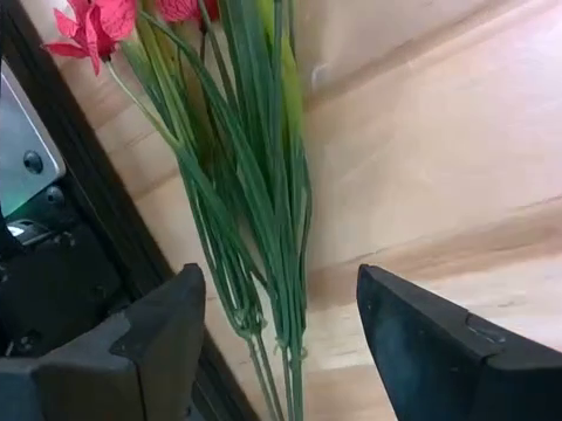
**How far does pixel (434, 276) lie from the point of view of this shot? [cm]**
about 13.9 cm

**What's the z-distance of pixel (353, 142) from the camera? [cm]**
about 13.2 cm

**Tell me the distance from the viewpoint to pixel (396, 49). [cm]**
about 11.8 cm

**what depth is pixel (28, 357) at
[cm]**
about 10.7 cm

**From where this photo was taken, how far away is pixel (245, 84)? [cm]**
about 12.7 cm

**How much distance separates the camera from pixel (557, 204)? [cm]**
about 12.0 cm

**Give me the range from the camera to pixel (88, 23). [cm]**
about 11.6 cm

